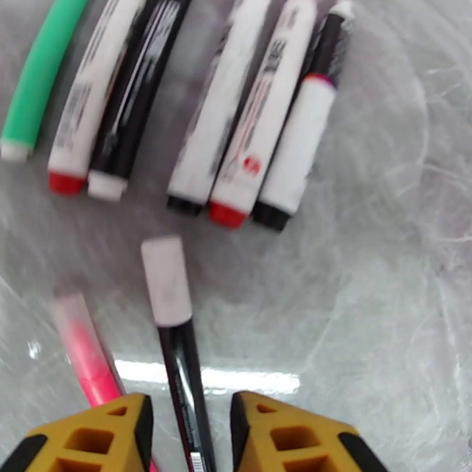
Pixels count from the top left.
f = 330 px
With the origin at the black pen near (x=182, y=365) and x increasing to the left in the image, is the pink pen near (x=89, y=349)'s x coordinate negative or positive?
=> positive
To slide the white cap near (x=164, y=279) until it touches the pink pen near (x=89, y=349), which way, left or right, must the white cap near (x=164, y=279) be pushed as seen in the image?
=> left
